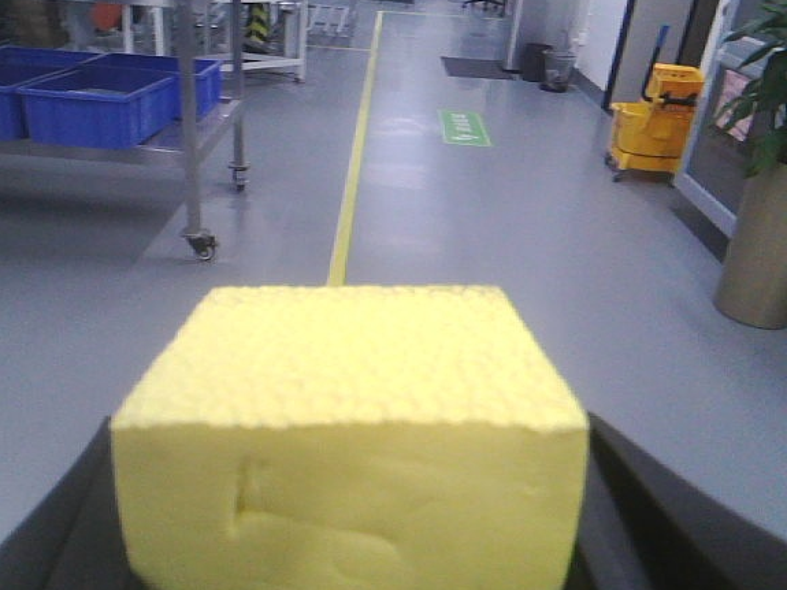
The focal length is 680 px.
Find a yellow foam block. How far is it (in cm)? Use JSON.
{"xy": [349, 452], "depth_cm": 7.8}
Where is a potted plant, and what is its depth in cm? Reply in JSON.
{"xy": [757, 178], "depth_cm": 198.9}
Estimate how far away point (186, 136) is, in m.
2.13
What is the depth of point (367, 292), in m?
0.11
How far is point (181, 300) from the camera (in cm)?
210.9
